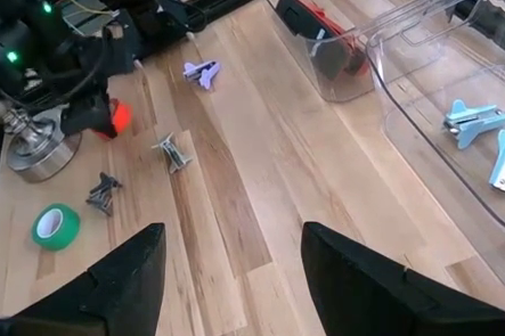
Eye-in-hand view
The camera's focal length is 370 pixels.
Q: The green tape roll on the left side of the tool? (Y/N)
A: Y
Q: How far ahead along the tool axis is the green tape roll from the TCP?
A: Along the tool axis, the green tape roll sits beyond the tool tip by 34.7 centimeters.
